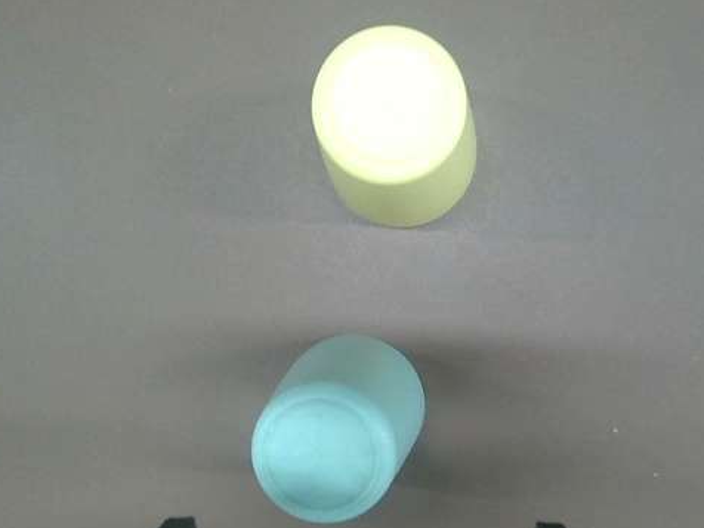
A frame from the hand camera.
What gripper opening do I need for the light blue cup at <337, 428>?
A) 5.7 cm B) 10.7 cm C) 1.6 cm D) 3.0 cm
A)

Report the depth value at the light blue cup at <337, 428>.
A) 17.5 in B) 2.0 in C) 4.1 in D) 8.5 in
D)

